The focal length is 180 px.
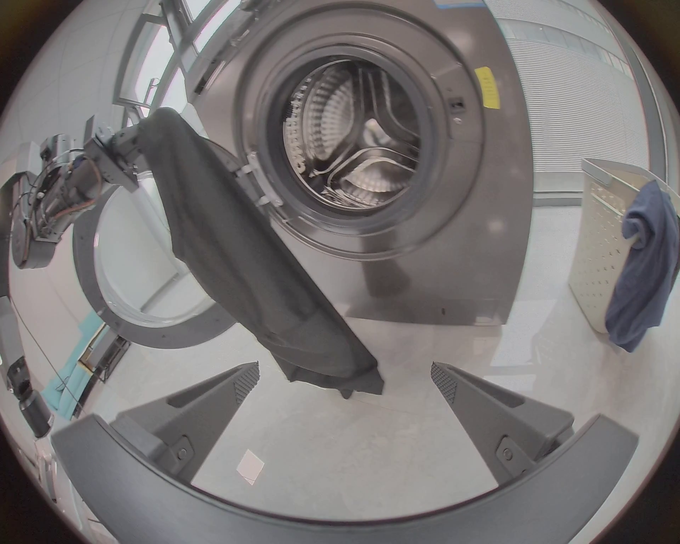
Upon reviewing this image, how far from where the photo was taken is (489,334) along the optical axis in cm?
35.9

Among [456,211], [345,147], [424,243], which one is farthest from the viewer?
[345,147]

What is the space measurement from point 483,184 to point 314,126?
1.822ft

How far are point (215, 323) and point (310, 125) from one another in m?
0.654

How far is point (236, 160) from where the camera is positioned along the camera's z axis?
1.024 ft

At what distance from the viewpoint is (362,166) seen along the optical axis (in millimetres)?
534

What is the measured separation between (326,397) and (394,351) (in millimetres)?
211

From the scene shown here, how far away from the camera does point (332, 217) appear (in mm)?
375

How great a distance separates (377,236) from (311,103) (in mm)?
516

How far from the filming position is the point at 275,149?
1.081ft

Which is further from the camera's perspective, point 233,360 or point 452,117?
point 233,360

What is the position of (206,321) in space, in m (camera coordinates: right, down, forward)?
(-0.300, 0.110, 0.345)

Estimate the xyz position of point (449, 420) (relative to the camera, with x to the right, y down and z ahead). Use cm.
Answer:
(21.4, 29.4, 26.4)

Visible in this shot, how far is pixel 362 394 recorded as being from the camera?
1.254 ft

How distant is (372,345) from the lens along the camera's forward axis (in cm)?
48.2

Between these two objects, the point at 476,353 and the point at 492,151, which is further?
the point at 476,353

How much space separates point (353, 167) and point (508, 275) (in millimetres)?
519

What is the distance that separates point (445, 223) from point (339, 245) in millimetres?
221

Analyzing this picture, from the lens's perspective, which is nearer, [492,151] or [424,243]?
[492,151]

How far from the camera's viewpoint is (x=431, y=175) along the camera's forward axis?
0.776ft

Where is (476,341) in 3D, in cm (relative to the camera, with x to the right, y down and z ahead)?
(32.8, 17.0, 36.4)

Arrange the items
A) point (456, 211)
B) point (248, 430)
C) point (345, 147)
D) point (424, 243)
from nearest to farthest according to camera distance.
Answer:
point (456, 211) → point (424, 243) → point (248, 430) → point (345, 147)

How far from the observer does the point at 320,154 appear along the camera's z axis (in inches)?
22.37
